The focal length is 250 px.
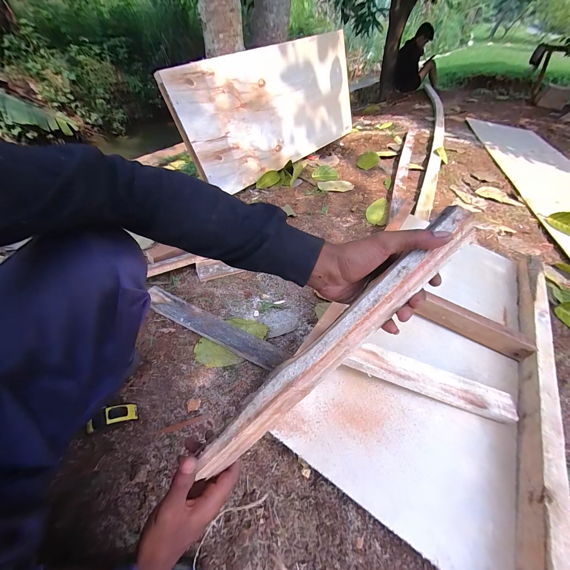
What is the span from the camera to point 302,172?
1.383 meters

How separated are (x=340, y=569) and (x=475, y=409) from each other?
386mm

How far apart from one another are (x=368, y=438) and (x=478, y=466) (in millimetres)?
208

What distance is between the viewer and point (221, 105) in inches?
43.09

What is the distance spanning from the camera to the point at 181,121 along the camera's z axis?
999 mm

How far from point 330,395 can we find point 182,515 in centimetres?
34.1

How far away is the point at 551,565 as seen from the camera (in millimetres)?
354

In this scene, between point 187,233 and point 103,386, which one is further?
point 103,386

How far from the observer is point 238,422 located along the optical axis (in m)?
0.297

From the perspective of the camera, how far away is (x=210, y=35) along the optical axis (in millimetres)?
1125

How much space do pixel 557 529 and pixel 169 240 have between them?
0.696 m

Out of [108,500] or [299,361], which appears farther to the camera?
[108,500]

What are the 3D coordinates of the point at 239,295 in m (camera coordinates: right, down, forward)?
(-0.142, 0.033, 0.782)

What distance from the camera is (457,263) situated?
0.873 m

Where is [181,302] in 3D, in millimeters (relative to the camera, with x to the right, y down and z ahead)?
(-287, 47, 700)

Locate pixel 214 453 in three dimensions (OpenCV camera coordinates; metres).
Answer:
(-0.082, 0.197, 0.297)

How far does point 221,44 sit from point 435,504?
166.8 centimetres

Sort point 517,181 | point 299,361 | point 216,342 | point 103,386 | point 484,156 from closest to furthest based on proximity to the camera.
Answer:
point 299,361 < point 103,386 < point 216,342 < point 517,181 < point 484,156

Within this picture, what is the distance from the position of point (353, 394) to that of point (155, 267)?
2.107 feet

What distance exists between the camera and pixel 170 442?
0.517 metres

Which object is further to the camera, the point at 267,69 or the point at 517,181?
the point at 517,181

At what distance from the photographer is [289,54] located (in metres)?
1.184

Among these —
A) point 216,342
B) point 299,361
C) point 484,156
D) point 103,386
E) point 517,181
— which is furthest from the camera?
point 484,156
